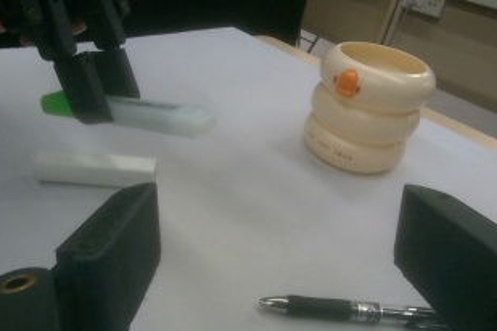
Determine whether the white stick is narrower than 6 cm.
yes
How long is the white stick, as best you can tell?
8.9 cm
